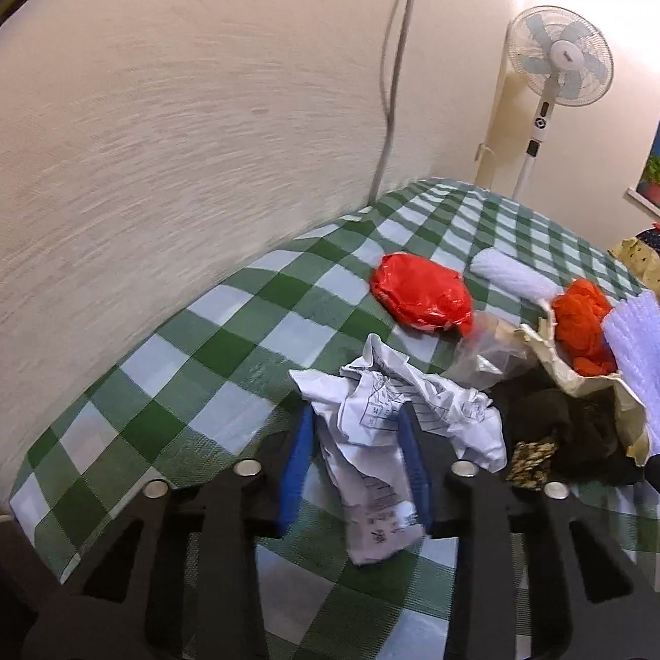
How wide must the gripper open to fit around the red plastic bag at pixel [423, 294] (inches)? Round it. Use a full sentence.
Measured across, the red plastic bag at pixel [423, 294] comes to 3in.
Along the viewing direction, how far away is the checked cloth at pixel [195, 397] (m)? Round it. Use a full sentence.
The checked cloth at pixel [195, 397] has a depth from the camera of 0.13m.
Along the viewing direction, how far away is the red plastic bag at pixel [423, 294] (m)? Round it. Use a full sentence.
The z-distance from the camera to the red plastic bag at pixel [423, 294] is 0.20m.
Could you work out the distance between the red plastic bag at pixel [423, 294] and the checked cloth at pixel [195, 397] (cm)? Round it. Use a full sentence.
The real-world distance between the red plastic bag at pixel [423, 294] and the checked cloth at pixel [195, 397] is approximately 15cm.
